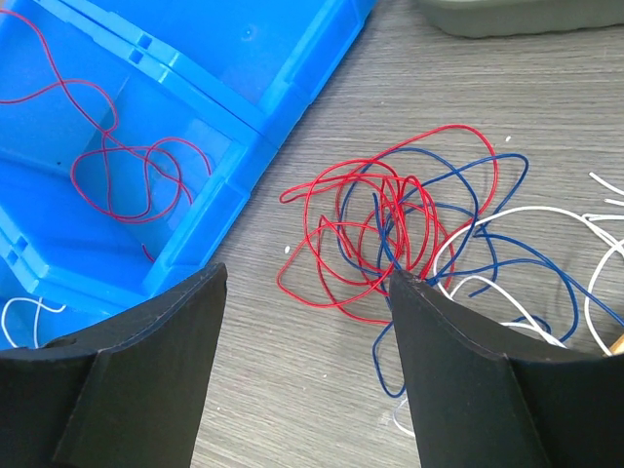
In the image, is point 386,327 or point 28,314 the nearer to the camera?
point 386,327

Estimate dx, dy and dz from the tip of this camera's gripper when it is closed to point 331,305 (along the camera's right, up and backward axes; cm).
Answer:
(1.6, -3.4, -12.4)

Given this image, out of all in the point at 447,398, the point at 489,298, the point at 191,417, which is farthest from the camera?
the point at 489,298

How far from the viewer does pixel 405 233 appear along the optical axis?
259 mm

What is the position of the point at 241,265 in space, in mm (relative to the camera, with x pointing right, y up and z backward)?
(-58, -26, -308)

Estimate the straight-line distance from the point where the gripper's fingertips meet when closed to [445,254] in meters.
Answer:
0.137

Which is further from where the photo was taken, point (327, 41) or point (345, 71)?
point (345, 71)

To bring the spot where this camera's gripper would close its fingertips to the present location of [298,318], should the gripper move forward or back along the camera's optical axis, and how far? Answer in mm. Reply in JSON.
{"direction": "forward", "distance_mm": 133}

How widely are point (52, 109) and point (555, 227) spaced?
43.1 cm

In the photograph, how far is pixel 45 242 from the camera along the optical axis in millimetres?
251

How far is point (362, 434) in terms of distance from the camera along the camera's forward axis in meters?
0.251

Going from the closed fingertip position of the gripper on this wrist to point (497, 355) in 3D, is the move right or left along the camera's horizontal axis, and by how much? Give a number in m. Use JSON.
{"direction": "right", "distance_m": 0.035}

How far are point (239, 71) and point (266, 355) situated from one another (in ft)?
0.803

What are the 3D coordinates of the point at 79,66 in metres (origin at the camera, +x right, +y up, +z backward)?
(-0.220, 0.157, -0.355)

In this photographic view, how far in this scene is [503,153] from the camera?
0.817 feet

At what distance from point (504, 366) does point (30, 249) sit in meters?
0.274

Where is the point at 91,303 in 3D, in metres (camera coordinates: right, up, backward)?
(-0.147, -0.046, -0.250)

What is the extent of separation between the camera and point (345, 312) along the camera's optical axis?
0.883 ft

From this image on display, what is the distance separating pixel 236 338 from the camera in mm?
298

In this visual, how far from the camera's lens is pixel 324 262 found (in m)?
0.283

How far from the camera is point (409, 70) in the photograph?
0.930 ft

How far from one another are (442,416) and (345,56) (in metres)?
0.285

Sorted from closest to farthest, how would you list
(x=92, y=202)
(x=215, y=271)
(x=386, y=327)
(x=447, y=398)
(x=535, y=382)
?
(x=535, y=382) < (x=447, y=398) < (x=215, y=271) < (x=386, y=327) < (x=92, y=202)

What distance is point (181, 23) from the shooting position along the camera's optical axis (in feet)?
1.241

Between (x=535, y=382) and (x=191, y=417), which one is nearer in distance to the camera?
(x=535, y=382)

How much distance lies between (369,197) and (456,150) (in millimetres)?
68

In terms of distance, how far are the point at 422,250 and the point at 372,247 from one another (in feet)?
0.139
